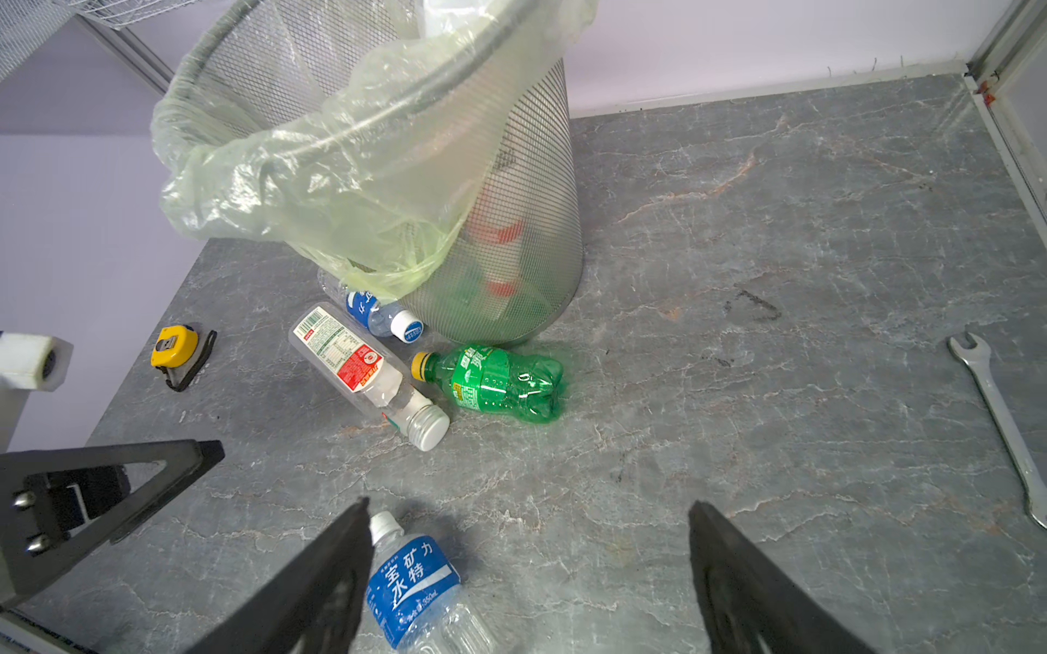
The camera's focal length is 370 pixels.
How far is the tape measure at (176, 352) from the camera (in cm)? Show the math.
True size: about 8.0 cm
Opposite edges: (155, 344), (203, 364)
Apparent size = sqrt((203 - 155)^2 + (364 - 344)^2) = 52 px
Depth = focal length * true size / apparent size = 370 * 8.0 / 52 = 56.9 cm
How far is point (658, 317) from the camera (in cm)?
38.8
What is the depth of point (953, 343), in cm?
30.8
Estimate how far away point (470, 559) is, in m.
0.335
